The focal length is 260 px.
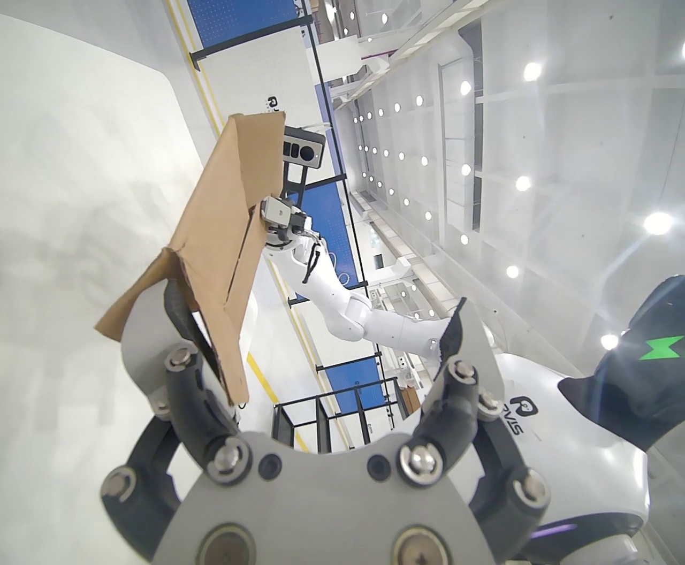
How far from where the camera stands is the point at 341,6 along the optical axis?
13.457 feet

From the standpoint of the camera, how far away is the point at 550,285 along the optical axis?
326.4 cm

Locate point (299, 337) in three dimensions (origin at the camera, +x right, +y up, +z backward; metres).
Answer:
(-0.407, -0.756, -3.826)

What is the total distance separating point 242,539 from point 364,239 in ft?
20.75

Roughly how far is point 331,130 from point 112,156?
2.78 meters

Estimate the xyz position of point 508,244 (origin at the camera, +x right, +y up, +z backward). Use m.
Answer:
(2.686, 0.637, -3.717)

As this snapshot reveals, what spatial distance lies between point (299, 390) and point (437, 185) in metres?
4.36

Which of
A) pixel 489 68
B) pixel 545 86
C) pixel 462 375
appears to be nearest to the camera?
pixel 462 375

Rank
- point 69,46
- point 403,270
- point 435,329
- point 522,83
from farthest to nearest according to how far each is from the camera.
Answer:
point 403,270 > point 522,83 > point 435,329 > point 69,46

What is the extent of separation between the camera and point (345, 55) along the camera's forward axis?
12.770ft

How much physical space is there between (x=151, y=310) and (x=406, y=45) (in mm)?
5496

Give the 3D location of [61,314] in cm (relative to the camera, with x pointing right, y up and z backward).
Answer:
(-23.5, -2.4, -21.2)

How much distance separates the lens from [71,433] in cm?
19.3

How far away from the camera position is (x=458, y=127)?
12.946 ft

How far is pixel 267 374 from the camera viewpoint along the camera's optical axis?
2328mm

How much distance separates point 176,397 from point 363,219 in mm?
6592

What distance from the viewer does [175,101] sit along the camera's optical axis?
508 millimetres

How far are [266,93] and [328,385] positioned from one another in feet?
12.42

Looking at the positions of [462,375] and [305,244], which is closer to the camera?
[462,375]

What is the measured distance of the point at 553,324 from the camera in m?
3.40

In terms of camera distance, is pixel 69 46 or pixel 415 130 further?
pixel 415 130

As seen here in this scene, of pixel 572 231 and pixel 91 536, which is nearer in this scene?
pixel 91 536

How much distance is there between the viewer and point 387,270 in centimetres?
602.1
